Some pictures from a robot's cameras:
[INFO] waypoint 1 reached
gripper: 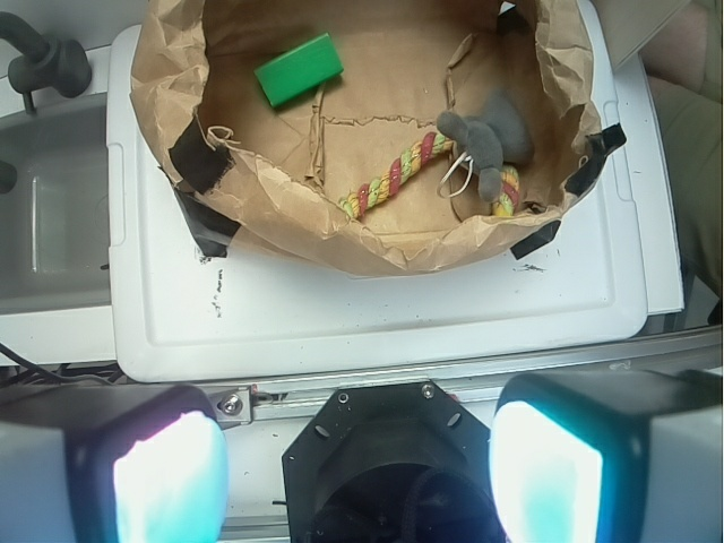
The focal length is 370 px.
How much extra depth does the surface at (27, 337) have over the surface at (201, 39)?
3.5 in
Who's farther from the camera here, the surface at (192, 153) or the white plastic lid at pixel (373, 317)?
The white plastic lid at pixel (373, 317)
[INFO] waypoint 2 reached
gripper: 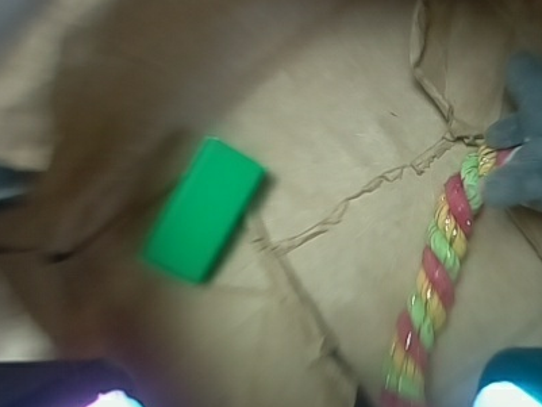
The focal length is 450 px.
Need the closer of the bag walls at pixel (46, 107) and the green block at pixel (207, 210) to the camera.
The bag walls
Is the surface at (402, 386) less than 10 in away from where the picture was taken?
Yes
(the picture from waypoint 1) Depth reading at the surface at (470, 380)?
10.6 in
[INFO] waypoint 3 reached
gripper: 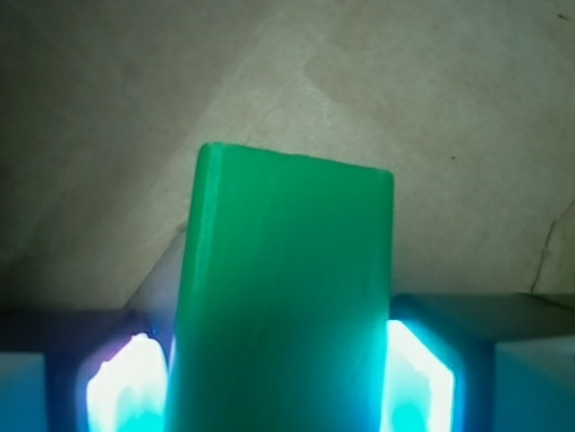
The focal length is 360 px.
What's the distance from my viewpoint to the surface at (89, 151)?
2.5 in
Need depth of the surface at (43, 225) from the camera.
2.5 in
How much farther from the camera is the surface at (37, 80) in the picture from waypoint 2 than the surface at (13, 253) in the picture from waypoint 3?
3.0 in
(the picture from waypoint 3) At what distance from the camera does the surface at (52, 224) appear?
2.5 in
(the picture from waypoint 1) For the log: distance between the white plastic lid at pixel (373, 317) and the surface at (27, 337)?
11.0 in
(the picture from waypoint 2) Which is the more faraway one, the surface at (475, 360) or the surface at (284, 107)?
The surface at (284, 107)
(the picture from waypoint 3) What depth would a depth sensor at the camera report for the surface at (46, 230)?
2.5 in
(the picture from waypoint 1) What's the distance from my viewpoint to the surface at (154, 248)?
11.1 in
